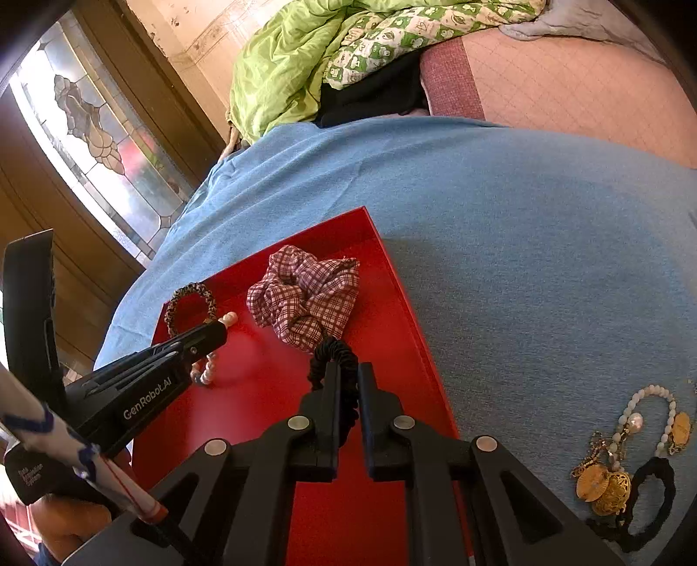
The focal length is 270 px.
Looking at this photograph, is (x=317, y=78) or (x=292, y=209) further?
(x=317, y=78)

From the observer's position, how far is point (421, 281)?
0.624 ft

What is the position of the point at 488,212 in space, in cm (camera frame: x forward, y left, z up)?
(20.3, -12.9, 7.8)

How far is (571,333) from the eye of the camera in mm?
119

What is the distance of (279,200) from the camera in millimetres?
339

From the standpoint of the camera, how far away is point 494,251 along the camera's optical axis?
0.585 ft

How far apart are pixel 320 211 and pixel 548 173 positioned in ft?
0.88

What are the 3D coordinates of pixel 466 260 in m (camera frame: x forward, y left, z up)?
(0.185, -0.092, 0.030)

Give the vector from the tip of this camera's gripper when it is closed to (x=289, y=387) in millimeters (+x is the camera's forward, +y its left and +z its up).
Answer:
(43, 38, -23)

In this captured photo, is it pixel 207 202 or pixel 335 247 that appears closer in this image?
pixel 335 247

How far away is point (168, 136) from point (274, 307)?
102.1 cm

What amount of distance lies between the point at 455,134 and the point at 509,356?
13.37 inches

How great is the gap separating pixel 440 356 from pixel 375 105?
511 millimetres

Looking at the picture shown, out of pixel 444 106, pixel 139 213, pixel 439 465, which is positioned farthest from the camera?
pixel 139 213

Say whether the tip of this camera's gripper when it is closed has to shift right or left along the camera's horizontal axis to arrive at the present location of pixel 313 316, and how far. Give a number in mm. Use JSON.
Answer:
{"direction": "left", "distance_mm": 21}

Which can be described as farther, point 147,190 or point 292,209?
point 147,190

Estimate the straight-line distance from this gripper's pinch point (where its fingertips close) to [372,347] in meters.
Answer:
0.04

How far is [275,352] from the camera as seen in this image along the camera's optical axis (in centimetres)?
19.5

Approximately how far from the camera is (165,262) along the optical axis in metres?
0.38

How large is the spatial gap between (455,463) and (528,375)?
0.10m

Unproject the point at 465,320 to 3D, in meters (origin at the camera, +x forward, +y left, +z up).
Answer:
(0.158, -0.078, -0.013)

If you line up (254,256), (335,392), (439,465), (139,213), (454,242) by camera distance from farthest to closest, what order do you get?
(139,213) > (254,256) > (454,242) > (335,392) > (439,465)

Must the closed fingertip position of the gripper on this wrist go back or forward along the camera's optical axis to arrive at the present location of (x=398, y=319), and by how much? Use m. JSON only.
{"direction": "forward", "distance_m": 0.045}

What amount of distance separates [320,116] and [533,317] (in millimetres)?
561

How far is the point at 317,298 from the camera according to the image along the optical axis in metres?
0.18

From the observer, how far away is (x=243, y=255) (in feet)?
1.01

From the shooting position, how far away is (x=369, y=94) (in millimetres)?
421
